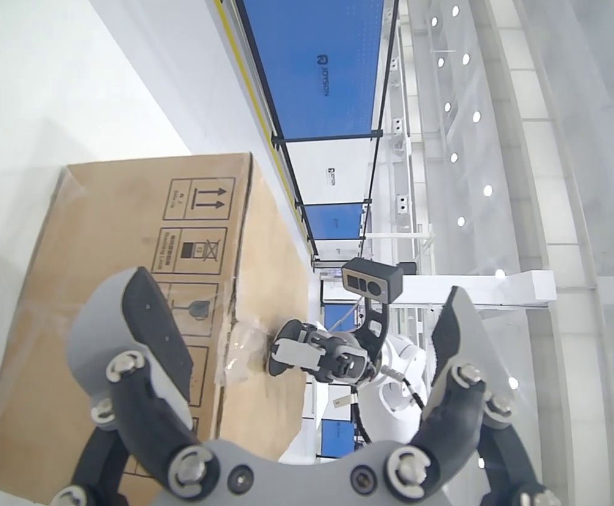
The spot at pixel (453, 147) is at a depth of 6622 mm.
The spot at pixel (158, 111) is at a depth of 361 mm.
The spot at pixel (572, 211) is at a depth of 4827 mm.
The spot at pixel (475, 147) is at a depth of 6149 mm.
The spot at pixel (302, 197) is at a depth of 4122 mm.
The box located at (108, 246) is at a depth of 190 mm.
